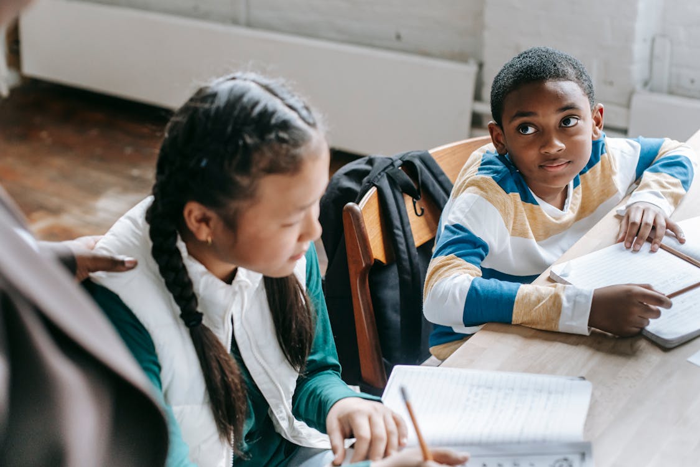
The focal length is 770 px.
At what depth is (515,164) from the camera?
145 cm

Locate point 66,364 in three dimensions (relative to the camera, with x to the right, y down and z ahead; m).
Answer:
(-0.25, 0.11, 0.67)

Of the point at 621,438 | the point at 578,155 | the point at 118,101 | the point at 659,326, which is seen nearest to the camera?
the point at 621,438

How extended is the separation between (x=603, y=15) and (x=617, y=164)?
132cm

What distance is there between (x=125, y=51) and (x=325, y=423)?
135 inches

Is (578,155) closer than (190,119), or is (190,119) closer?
(190,119)

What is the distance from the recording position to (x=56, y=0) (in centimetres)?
424

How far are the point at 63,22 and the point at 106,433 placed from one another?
13.2ft

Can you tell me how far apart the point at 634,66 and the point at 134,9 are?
259cm

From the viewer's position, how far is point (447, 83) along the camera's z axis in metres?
3.15

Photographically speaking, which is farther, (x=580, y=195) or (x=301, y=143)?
(x=580, y=195)

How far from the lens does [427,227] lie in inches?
64.1

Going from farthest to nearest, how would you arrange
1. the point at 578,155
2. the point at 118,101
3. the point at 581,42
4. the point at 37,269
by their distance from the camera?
the point at 118,101, the point at 581,42, the point at 578,155, the point at 37,269

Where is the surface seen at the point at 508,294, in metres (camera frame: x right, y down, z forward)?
(0.24, 0.09, 1.17)

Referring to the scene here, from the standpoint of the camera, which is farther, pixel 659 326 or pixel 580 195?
pixel 580 195

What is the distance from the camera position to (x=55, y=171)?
11.8 feet

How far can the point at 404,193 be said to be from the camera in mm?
1559

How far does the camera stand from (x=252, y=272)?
110 cm

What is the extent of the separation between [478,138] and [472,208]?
1.44 ft

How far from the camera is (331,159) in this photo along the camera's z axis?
11.8ft

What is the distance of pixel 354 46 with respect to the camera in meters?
3.44

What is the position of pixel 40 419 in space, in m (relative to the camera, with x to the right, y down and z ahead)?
(-0.27, 0.16, 0.69)

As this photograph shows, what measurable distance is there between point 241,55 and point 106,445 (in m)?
3.16
